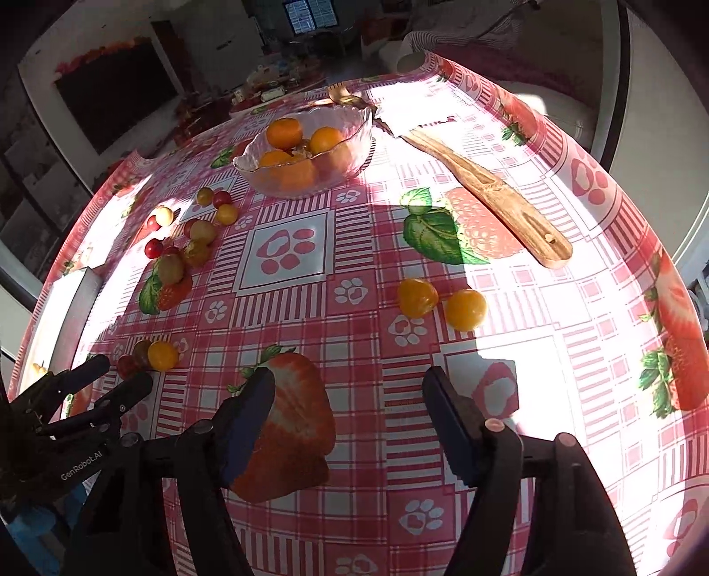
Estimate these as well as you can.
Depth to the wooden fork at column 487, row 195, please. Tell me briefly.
Around 163 millimetres.
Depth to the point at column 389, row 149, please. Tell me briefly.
Around 237 millimetres.
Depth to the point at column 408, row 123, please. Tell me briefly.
Around 234 millimetres.
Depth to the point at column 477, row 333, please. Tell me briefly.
Around 126 millimetres.
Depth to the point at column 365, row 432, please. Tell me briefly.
Around 115 millimetres.
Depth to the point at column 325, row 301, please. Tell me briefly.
Around 157 millimetres.
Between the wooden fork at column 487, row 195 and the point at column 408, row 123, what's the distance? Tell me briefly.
roughly 135 millimetres
